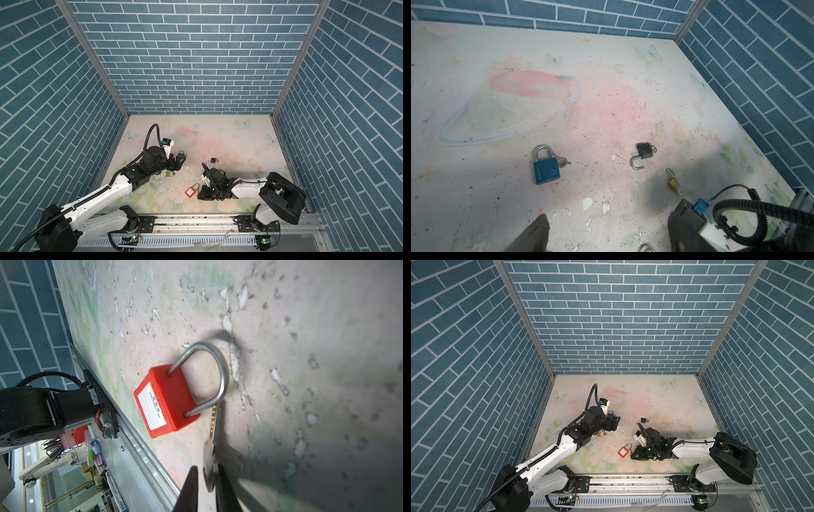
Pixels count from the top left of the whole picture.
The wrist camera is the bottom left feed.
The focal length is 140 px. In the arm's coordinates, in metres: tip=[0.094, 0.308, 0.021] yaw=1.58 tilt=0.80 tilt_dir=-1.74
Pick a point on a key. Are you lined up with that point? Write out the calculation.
Key: at (211, 438)
Going straight down, the gripper lands at: (203, 473)
Offset right in the image ≈ 0.003 m
Offset up in the image ≈ 0.025 m
Image right, in the arm's axes = (cos(yaw), sin(yaw)) = (cos(1.58), sin(1.58)) = (-0.009, 1.000)
Image up, in the arm's axes = (-sin(yaw), cos(yaw)) = (-1.000, -0.009)
Move = offset right · image right + offset up · image up = 0.003 · (-0.009, 1.000) + 0.025 · (-1.000, -0.009) = (-0.025, 0.003) m
Target = tip + move = (0.094, 0.308) + (-0.025, 0.003) = (0.069, 0.311) m
Distance to move = √((-0.025)² + 0.003²) = 0.025 m
Lined up (within 0.02 m)? 0.025 ≥ 0.02, so no
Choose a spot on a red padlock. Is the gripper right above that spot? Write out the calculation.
Red padlock: at (165, 401)
Going straight down, the gripper lands at: (203, 473)
Offset right in the image ≈ -0.020 m
Offset up in the image ≈ 0.045 m
Image right, in the arm's axes = (cos(yaw), sin(yaw)) = (cos(1.58), sin(1.58)) = (-0.009, 1.000)
Image up, in the arm's axes = (-sin(yaw), cos(yaw)) = (-1.000, -0.009)
Move = offset right · image right + offset up · image up = -0.020 · (-0.009, 1.000) + 0.045 · (-1.000, -0.009) = (-0.045, -0.020) m
Target = tip + move = (0.094, 0.308) + (-0.045, -0.020) = (0.049, 0.288) m
Distance to move = √((-0.045)² + (-0.020)²) = 0.049 m
Lined up (within 0.02 m)? 0.049 ≥ 0.02, so no
